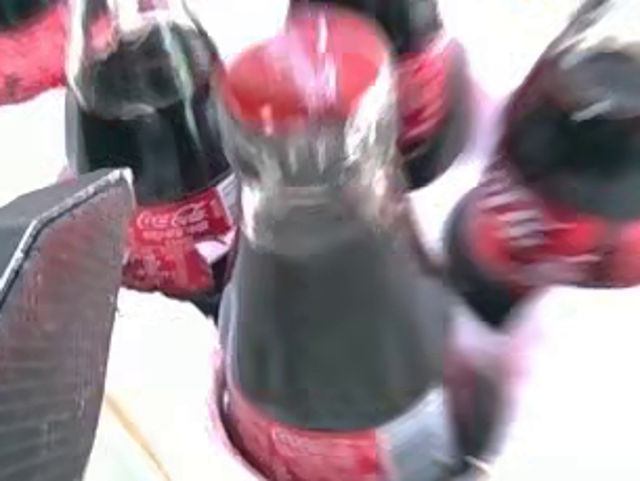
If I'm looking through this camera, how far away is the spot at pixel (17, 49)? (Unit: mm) approx. 244 mm
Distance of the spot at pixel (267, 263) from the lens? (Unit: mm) approx. 146 mm
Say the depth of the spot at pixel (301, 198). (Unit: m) approx. 0.135 m
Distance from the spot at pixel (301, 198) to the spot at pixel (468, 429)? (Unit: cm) approx. 7.5 cm
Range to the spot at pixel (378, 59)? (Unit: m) approx. 0.130 m
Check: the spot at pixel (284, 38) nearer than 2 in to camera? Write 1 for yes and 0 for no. 0
